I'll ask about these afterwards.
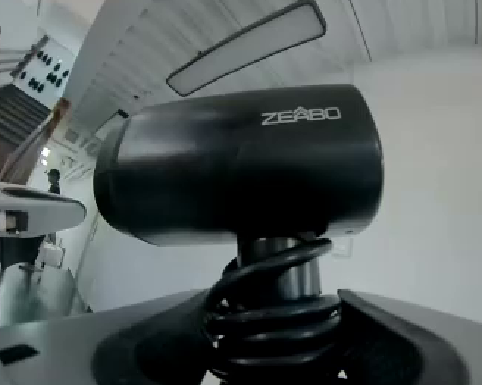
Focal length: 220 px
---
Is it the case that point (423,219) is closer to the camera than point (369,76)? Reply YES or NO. YES
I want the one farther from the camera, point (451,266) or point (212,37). Point (212,37)
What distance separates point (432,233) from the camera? Around 666 millimeters
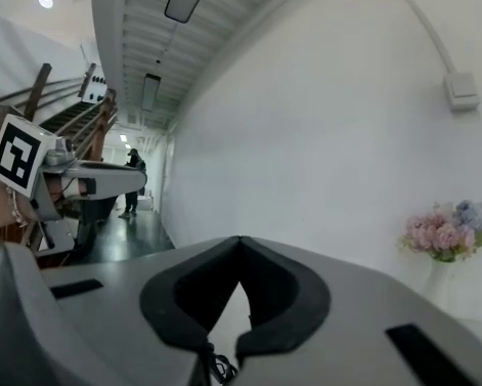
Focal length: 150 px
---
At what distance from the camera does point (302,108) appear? Around 554 millimeters
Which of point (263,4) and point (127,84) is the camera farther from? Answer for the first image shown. Point (127,84)
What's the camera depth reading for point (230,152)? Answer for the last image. Around 1023 millimeters
